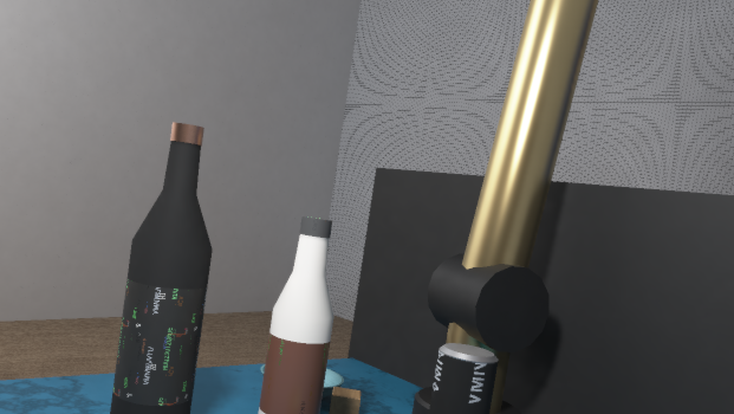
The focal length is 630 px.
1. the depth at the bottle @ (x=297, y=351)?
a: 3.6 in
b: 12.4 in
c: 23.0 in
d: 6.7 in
c
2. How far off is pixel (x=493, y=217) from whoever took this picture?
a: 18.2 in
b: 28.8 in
b
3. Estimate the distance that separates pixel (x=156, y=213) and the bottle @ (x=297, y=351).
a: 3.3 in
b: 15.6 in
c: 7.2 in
c
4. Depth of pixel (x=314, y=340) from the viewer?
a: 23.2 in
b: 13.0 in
a
